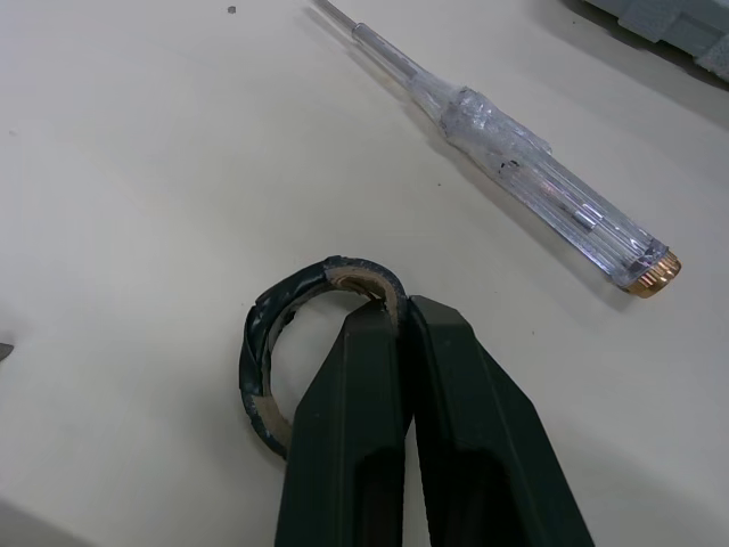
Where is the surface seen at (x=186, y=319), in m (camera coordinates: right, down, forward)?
(-0.040, 0.010, 0.104)

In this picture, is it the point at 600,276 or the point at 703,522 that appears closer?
the point at 703,522

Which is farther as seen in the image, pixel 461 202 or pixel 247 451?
pixel 461 202

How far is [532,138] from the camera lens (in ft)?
0.371

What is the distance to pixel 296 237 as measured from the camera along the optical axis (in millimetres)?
111

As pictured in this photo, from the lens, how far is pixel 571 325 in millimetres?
105

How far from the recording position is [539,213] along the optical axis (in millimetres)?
114

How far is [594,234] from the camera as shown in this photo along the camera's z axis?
0.108 metres

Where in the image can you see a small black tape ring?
(260, 342)

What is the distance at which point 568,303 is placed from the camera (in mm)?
107

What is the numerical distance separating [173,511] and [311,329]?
46 mm

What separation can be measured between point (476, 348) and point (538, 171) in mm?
60

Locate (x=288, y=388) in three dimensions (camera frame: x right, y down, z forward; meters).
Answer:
(-0.015, 0.024, 0.096)

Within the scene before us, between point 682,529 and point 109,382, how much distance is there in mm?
126

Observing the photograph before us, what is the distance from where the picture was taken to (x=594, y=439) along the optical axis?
95 millimetres

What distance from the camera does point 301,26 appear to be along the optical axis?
13.9 cm

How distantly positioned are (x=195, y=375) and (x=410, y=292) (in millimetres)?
52
